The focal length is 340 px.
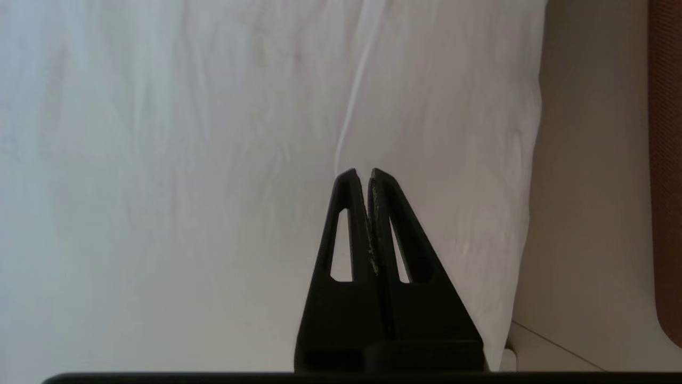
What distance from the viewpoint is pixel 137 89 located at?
0.170 meters

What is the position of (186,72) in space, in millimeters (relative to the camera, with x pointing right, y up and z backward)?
(-79, 62, -174)

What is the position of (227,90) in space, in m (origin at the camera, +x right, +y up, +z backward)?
(-0.060, 0.054, -0.180)

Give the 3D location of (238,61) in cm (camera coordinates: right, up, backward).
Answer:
(-5.4, 6.8, -17.7)

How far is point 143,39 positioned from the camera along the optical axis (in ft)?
0.536

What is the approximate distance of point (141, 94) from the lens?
0.562 ft

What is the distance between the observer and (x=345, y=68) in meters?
0.197

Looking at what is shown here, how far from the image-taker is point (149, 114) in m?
0.180

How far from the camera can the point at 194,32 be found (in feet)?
0.555

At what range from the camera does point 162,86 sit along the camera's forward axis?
17.3 cm

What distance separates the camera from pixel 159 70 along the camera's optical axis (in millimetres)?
169

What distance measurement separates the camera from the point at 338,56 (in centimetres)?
19.4
